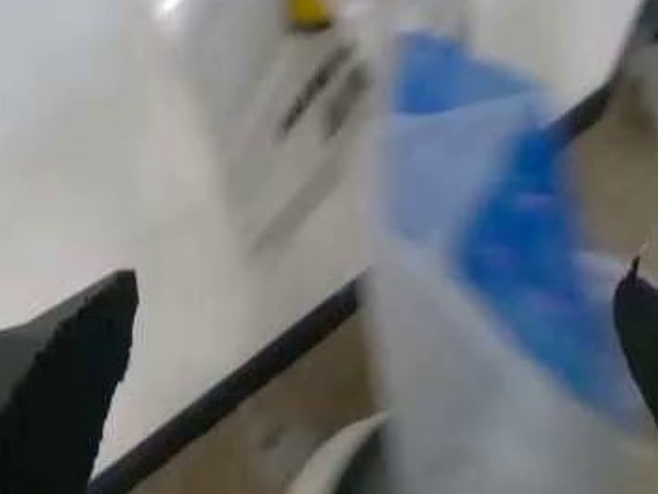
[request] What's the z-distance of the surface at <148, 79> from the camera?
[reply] 14.8 in.
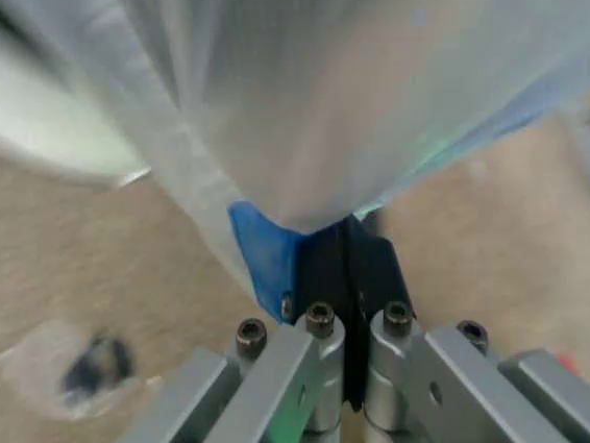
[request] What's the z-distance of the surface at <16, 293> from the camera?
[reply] 14.7 in.
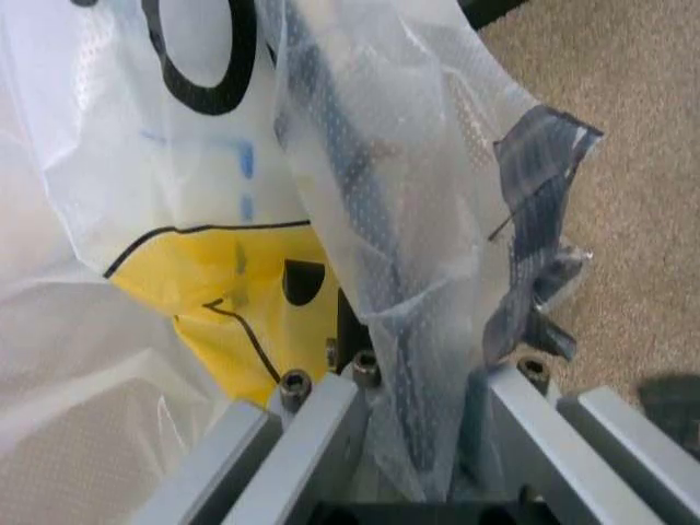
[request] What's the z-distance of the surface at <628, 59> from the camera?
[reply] 15.3 in.
